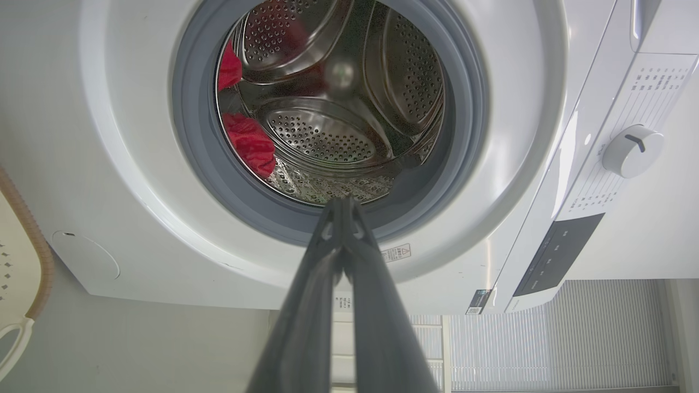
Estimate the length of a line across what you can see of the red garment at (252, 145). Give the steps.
Real span ≈ 12.6 cm
Opposite edges: (230, 114), (272, 171)
Span in pixels = √((272 − 230)² + (171 − 114)²) = 71 px
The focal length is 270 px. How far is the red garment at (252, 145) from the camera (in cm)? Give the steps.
Distance from the camera = focal length × real span ÷ span in pixels = 270 × 12.6 ÷ 71 = 47.9 cm
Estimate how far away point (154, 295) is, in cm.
46.2
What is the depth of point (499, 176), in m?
0.323
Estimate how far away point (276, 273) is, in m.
0.429
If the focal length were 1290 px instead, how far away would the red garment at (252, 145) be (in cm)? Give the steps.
Distance from the camera = focal length × real span ÷ span in pixels = 1290 × 12.6 ÷ 71 = 228.9 cm
